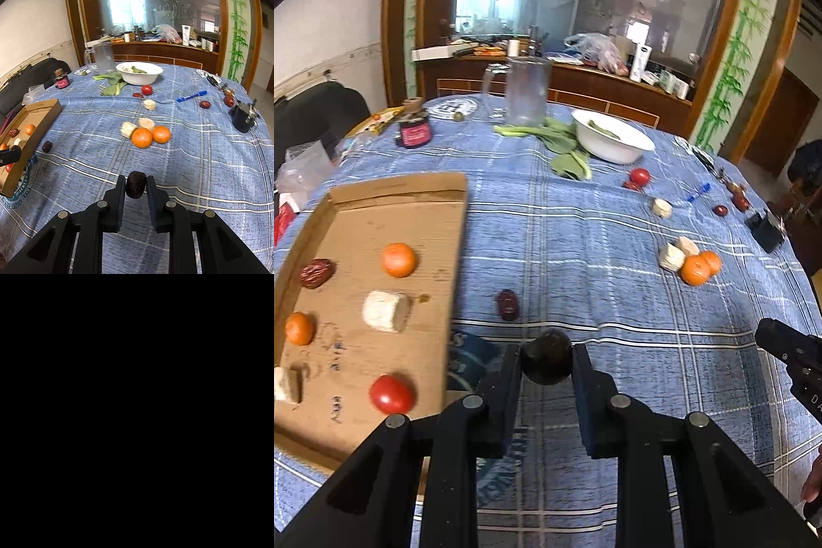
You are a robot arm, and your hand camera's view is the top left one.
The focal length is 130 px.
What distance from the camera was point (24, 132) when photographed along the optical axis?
29.4 centimetres

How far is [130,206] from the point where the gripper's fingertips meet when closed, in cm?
6.3

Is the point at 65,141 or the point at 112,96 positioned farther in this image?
the point at 112,96

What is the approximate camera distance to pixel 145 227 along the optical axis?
139mm

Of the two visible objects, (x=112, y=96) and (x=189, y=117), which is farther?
(x=112, y=96)

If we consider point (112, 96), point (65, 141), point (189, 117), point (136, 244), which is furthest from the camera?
point (112, 96)

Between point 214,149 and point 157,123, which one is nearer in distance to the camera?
point 214,149

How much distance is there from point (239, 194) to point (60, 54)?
6.277ft

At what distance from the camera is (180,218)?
0.201 feet

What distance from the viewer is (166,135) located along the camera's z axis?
222mm

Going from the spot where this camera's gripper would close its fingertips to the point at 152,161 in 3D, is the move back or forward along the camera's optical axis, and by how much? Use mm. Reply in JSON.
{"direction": "forward", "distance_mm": 86}

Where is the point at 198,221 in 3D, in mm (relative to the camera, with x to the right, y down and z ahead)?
(38, 51, 60)

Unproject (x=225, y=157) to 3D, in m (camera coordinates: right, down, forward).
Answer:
(0.169, 0.037, 0.202)

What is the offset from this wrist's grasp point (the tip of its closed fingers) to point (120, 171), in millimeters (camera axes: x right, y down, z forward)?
(-25, 11, 76)

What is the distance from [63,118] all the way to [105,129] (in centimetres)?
15.4

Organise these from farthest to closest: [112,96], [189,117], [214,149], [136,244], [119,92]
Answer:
[119,92] → [112,96] → [189,117] → [214,149] → [136,244]

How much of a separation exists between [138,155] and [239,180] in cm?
19.6

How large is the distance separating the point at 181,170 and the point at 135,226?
11.1 centimetres

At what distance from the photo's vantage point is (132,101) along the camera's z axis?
1.091 ft

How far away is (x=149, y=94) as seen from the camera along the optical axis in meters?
0.35

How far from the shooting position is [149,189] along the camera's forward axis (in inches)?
3.88

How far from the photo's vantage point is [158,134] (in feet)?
0.73

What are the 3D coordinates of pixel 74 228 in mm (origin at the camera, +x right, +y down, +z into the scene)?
(-38, 55, 57)

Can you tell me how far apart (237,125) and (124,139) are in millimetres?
269

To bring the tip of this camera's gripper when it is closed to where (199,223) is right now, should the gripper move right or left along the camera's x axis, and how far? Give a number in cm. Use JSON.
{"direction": "right", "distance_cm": 4.0}

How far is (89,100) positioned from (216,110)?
14.06 inches

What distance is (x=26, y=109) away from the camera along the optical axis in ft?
1.17
